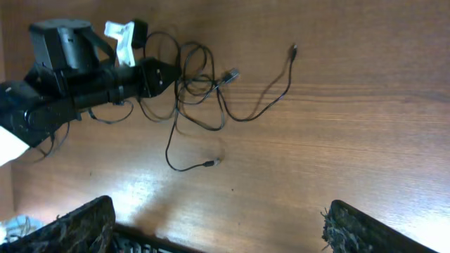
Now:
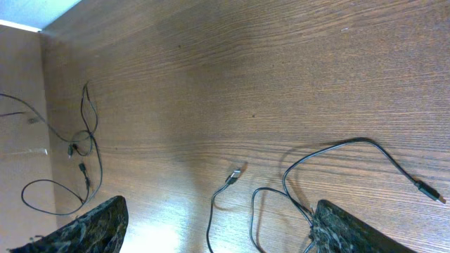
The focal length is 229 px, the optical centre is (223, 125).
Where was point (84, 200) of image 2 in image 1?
[46, 153]
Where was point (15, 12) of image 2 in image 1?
out of view
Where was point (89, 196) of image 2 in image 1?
[53, 147]
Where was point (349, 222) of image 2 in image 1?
on the gripper
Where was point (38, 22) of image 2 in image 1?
out of view
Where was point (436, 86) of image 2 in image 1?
[321, 43]
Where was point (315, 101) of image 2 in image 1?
[252, 53]
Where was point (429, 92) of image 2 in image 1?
[317, 46]
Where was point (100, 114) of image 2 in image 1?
hidden
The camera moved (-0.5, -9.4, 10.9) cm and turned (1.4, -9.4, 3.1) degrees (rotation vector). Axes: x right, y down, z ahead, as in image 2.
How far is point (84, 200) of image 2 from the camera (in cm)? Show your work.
In image 1: (46, 153)
Lens distortion: small
Without the rotation = (46, 153) rotated by (-1.4, 9.4, -3.1) degrees = (101, 163)
Disparity in y = 163 − 200 = -37 px
Pixels from centre = 163 − 125 = 38 px
Depth = (focal length × move down − pixels from centre × move ahead) / disparity = (229 × (-9.4) − 38 × 10.9) / (-37) = (-2152.6 − 414.2) / (-37) = -2566.8 / (-37) = 69.4 cm
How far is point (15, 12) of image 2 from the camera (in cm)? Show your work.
In image 1: out of view, so can't triangulate
Depth ≈ 66.5 cm
